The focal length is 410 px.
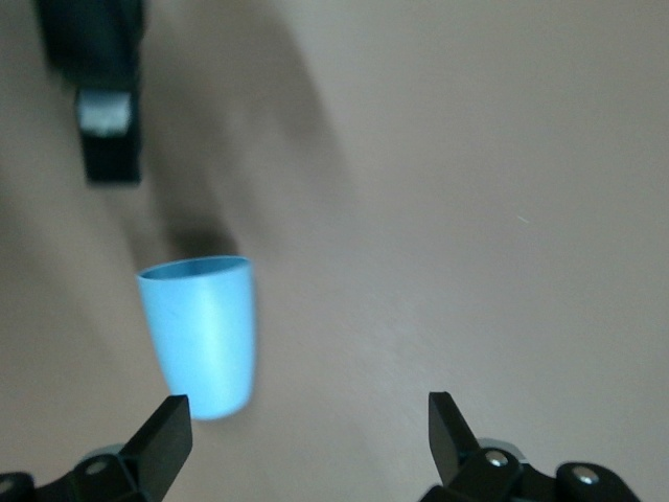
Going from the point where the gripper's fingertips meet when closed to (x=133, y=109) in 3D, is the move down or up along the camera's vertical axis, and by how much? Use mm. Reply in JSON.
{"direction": "up", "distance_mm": 141}

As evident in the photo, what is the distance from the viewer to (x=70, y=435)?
1.048 feet

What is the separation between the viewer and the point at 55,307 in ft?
1.01

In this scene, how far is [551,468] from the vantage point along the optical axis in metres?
0.38

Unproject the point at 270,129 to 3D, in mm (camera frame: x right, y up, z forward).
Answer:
(-53, 98, 320)

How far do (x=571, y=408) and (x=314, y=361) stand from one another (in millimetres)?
251

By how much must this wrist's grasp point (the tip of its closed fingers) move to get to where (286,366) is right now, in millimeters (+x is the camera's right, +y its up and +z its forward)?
(-31, -36, 175)

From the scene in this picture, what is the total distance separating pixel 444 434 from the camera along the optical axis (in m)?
0.12

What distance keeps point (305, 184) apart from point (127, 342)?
19.0 cm

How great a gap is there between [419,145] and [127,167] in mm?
222

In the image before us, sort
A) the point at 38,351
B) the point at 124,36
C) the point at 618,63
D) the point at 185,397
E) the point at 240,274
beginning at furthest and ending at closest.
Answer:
the point at 618,63 > the point at 38,351 > the point at 240,274 > the point at 124,36 > the point at 185,397

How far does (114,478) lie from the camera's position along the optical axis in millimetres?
99

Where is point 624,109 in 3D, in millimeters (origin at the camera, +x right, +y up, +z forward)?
(259, 129, 361)

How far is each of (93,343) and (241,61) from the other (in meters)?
0.25

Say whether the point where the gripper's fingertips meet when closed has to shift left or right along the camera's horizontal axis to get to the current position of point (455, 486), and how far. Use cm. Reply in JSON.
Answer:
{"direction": "right", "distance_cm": 3.7}

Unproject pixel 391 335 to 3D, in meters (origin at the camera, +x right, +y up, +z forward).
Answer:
(0.047, -0.071, 0.350)

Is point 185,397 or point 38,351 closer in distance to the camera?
point 185,397

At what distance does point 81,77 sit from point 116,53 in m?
0.02

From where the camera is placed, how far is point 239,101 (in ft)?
1.04

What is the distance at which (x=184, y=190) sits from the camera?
31.5 cm

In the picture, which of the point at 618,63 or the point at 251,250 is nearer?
the point at 251,250

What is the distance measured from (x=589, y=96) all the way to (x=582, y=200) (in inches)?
3.59

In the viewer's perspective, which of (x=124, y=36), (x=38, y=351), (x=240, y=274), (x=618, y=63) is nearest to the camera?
(x=124, y=36)

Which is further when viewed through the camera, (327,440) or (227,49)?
(327,440)

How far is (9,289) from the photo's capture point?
0.992 feet

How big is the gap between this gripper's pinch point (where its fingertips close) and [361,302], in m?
0.18

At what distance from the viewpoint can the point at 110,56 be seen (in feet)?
0.66
